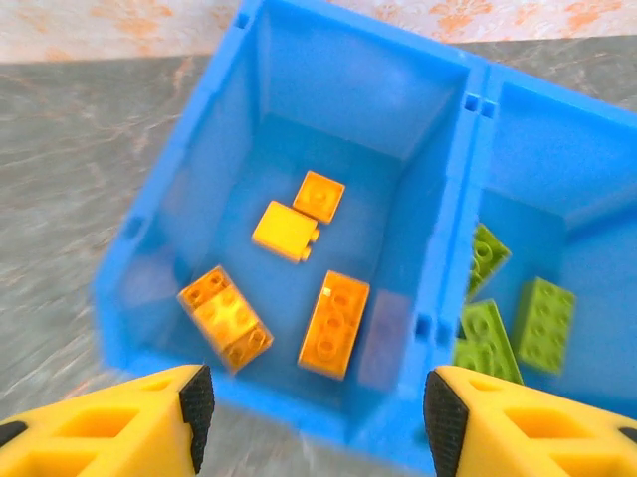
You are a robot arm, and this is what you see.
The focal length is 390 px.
- Sideways distance, fingertips to the green brick located at (547, 305)? Answer in cm. No need to be exact.
- 17cm right
- What's the sideways correction so the jaws line up with the blue bin located at (439, 139)? Answer in cm. No need to be exact.
- 8cm right
- How far is it from the fingertips to the orange lego located at (330, 337)? Answer in cm. No need to be exact.
- 17cm
- Looking down the gripper's axis, how far ahead of the tips is the green brick located at (547, 305)? Answer in cm. No need to be exact.
- 17cm
